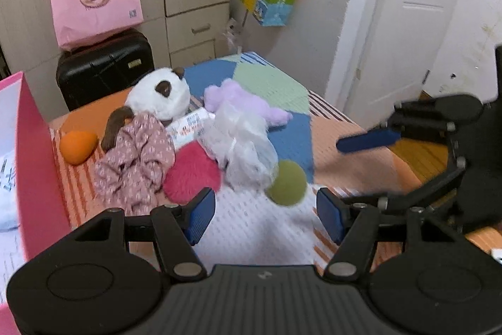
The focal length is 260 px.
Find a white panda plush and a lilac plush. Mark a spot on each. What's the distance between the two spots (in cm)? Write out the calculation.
White panda plush: pixel (161, 97), depth: about 28.1 cm
Lilac plush: pixel (245, 102), depth: about 32.0 cm
Gap across the image: about 9.3 cm
Depth gap = 32.0 - 28.1 = 3.9 cm
Distance = sqrt(gap across the image^2 + depth gap^2) = sqrt(9.3^2 + 3.9^2) = 10.1 cm
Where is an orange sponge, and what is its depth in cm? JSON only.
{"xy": [78, 141], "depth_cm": 25.9}
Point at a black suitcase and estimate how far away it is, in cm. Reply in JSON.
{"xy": [105, 68], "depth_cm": 73.2}
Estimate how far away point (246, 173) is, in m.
0.25
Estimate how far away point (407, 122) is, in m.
0.20
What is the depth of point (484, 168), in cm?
12.8
